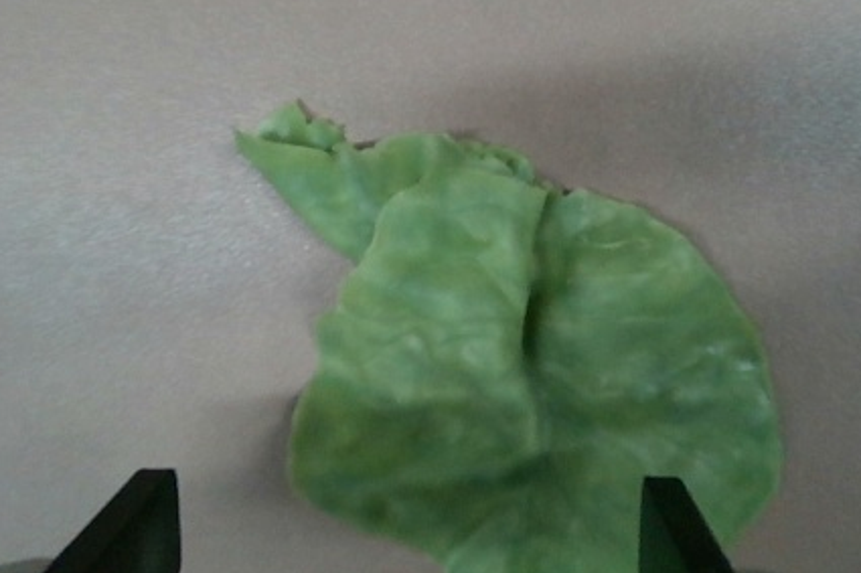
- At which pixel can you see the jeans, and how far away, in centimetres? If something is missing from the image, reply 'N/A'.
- N/A
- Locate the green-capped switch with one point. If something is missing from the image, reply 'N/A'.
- N/A
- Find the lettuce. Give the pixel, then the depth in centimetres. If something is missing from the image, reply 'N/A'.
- <535, 389>, 17.7 cm
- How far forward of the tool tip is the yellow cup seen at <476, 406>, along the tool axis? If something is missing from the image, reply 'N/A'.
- N/A
